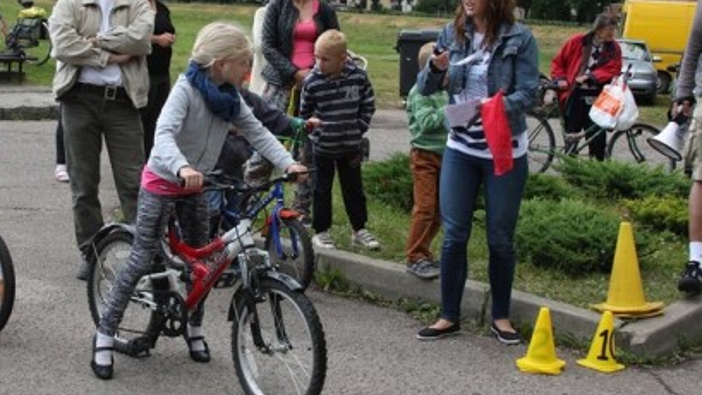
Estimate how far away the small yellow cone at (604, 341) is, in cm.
581.2
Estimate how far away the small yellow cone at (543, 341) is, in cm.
577.0
